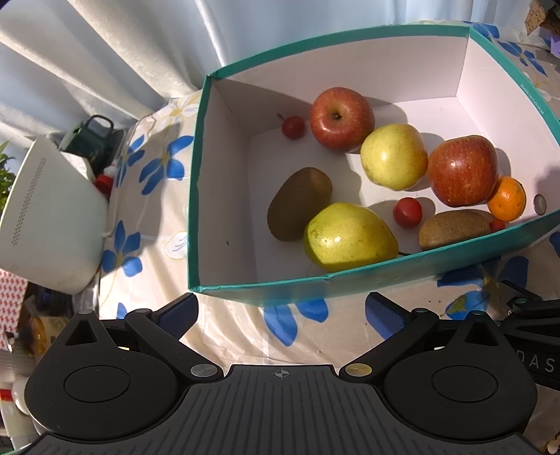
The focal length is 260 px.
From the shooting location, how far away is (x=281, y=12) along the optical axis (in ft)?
0.956

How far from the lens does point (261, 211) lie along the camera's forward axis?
26.8cm

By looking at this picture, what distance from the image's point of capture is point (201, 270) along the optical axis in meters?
0.155

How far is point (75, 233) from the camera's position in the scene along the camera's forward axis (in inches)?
11.66

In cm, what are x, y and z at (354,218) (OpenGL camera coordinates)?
(5.1, 0.8, -17.5)

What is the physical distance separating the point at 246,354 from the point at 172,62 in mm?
414

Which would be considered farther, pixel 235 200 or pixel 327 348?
pixel 235 200

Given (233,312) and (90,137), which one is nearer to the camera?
(233,312)

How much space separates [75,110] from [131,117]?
5.50 inches

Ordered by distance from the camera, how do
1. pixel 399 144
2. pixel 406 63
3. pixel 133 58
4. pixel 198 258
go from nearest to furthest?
1. pixel 198 258
2. pixel 399 144
3. pixel 406 63
4. pixel 133 58

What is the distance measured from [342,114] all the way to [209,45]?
263 mm

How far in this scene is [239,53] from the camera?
340mm

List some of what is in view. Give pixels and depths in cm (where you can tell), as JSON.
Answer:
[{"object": "white bowl-shaped appliance", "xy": [49, 217]}, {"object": "dark green container", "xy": [89, 140], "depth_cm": 37.5}, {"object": "teal box", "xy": [350, 277], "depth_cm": 12.8}]

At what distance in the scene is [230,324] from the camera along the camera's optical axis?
9.34 inches

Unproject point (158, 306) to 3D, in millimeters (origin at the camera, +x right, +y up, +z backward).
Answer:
(-140, -86, -268)

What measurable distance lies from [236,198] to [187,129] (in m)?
0.195

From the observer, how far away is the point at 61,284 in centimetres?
28.6

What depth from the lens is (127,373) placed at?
52 millimetres
